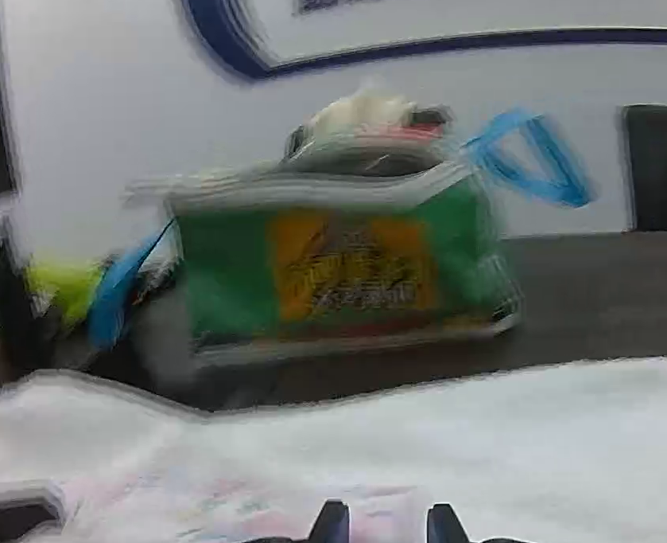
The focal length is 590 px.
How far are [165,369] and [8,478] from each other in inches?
8.93

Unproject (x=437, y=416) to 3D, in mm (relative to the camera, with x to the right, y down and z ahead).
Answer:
(57, 79, 314)

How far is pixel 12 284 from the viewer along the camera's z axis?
53.1 centimetres

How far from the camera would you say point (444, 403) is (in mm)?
325

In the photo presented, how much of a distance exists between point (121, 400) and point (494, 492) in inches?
8.84

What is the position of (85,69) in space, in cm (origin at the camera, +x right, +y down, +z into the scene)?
(-113.1, -95.2, 245.1)

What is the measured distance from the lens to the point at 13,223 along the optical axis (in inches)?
82.49

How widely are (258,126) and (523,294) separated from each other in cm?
204.4

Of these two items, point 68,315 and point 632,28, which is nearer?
point 68,315

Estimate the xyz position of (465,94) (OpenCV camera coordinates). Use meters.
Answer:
(0.491, -0.698, 2.202)

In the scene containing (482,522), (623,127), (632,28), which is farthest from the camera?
(632,28)

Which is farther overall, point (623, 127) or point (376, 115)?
point (376, 115)

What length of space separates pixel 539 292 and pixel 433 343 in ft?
0.472

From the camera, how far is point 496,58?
2135 millimetres

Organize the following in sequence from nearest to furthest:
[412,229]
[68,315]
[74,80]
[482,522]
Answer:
[482,522] → [412,229] → [68,315] → [74,80]

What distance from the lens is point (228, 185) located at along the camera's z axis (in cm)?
45.4

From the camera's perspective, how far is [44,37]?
2.264 meters

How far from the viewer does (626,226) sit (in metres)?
2.127

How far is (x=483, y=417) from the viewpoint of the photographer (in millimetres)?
304

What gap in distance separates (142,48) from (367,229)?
2386 millimetres

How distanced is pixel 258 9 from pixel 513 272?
6.849 feet

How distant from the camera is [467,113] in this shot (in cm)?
221.7
